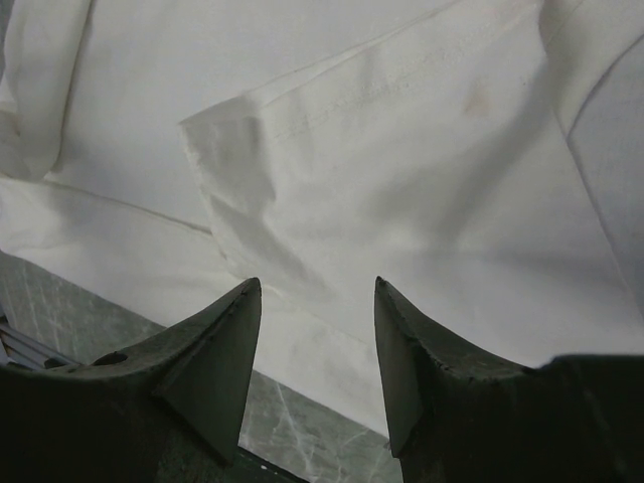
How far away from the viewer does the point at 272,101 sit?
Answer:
The camera is 0.207 m from the point at 272,101.
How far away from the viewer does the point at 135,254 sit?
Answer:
The camera is 0.336 m from the point at 135,254.
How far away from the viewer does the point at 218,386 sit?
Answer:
The camera is 0.095 m from the point at 218,386.
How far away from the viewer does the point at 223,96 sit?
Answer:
The camera is 0.225 m from the point at 223,96.
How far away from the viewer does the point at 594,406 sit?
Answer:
The camera is 0.031 m from the point at 594,406.
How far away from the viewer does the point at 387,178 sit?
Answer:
The camera is 0.187 m from the point at 387,178.
